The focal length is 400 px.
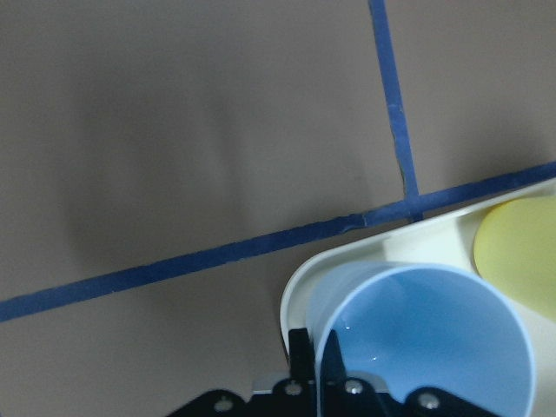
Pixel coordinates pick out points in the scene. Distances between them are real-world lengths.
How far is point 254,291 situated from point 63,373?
0.317 feet

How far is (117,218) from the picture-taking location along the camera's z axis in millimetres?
191

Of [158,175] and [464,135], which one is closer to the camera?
[158,175]

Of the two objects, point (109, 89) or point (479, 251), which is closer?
point (109, 89)

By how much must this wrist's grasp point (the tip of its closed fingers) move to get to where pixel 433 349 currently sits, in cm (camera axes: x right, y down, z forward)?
(5.6, 0.5, 1.9)

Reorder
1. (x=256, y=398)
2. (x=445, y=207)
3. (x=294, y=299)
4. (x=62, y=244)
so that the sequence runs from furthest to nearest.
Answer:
(x=445, y=207), (x=294, y=299), (x=62, y=244), (x=256, y=398)

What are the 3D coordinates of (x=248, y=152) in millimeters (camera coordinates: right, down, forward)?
(-16, -29, 203)

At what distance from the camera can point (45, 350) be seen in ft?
0.613

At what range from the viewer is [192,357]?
0.202m

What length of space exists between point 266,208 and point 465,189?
11.7 cm

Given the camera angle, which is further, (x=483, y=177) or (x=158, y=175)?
(x=483, y=177)

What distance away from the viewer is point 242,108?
0.201 metres

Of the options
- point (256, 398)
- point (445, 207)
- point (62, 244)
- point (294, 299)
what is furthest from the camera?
point (445, 207)

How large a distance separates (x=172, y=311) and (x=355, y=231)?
103mm

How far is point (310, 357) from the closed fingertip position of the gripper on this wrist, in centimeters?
2.6

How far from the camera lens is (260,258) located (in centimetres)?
20.7

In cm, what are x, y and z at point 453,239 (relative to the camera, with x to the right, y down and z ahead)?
(9.6, 1.6, 22.3)

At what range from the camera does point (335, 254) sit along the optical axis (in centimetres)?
21.0

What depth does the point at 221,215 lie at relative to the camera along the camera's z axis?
202mm

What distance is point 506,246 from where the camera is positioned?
19.7cm

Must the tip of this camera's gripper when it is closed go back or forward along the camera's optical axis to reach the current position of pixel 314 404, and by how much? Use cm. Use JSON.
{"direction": "back", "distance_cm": 5.2}

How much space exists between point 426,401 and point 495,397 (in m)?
0.066

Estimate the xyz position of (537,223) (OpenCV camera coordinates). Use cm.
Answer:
(11.8, 0.6, 18.5)

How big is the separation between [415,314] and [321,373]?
8.3 centimetres

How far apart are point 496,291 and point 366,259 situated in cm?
7.3

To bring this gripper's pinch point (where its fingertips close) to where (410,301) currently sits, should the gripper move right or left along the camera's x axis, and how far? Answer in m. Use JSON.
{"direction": "right", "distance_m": 0.050}

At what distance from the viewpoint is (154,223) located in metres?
0.195
